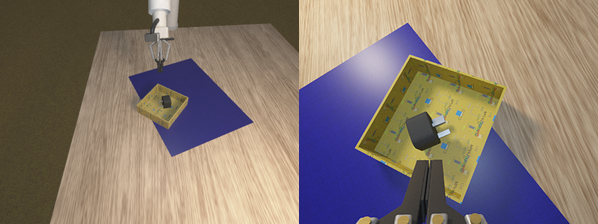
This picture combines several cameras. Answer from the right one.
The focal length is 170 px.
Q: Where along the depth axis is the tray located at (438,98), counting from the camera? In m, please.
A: Roughly 0.270 meters.
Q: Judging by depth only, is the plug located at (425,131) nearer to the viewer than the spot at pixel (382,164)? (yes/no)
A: Yes.
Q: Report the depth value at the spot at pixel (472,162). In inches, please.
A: I'd say 9.2 inches.
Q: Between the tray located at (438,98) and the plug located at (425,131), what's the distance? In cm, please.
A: Looks like 7.5 centimeters.
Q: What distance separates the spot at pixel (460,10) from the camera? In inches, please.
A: The spot at pixel (460,10) sits about 12.9 inches away.
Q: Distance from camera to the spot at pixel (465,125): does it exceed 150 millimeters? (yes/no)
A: Yes.
